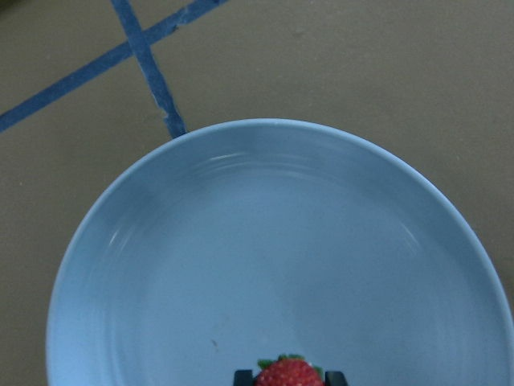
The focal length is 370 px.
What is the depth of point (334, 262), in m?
0.174
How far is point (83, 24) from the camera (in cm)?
21.5
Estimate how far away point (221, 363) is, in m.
0.179
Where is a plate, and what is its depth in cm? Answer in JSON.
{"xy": [161, 264], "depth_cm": 18.9}
